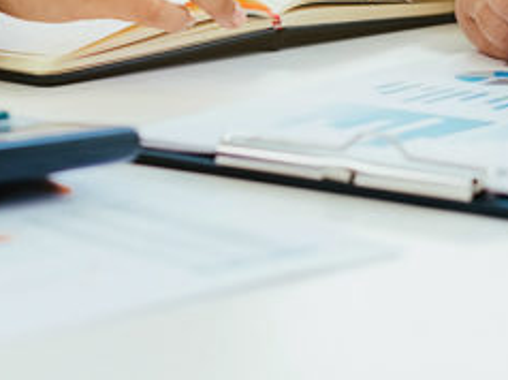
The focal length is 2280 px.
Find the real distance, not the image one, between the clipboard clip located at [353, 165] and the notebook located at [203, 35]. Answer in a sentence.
That's roughly 29.4 cm.

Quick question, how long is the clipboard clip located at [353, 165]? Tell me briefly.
10.7 cm.

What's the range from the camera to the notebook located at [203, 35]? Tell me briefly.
118.4 cm from the camera.

